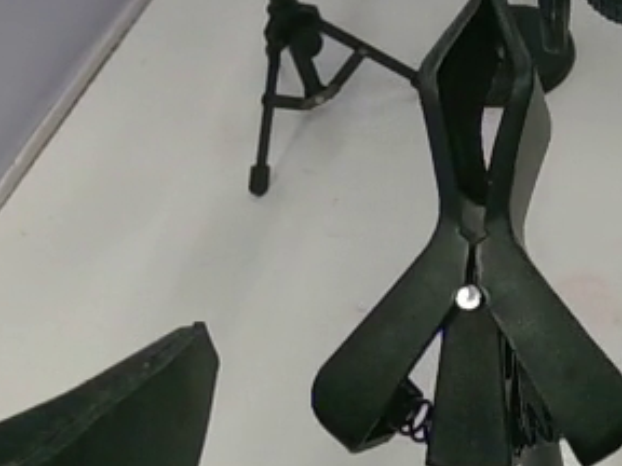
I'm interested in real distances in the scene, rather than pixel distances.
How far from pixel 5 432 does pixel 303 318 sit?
0.437 m

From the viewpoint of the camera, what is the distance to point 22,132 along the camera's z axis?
0.755m

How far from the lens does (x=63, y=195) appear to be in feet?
2.263

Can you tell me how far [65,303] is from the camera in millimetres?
610

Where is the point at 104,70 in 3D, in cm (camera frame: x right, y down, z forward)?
(-18.0, -14.5, 79.6)

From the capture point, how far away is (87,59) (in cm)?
80.8

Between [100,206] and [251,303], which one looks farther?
[100,206]

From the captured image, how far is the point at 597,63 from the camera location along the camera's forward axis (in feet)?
2.030

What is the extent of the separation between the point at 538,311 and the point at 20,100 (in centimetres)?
69.6

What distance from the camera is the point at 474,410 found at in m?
0.131

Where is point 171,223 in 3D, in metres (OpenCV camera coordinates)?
(-0.097, -0.007, 0.634)

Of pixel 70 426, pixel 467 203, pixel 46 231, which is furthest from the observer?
pixel 46 231

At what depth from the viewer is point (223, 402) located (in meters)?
0.516

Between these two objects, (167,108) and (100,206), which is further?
(167,108)

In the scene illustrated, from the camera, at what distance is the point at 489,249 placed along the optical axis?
0.129 metres

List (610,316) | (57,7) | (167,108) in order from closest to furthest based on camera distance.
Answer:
(610,316)
(167,108)
(57,7)

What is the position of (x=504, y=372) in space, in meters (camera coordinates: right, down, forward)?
(0.030, 0.022, 0.129)

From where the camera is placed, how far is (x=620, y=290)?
1.584ft

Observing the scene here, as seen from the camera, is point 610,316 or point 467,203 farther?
point 610,316

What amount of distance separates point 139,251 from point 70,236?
0.211 ft

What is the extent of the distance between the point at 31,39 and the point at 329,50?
25.2cm

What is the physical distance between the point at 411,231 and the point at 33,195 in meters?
0.313

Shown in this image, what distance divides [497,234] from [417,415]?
0.035 metres
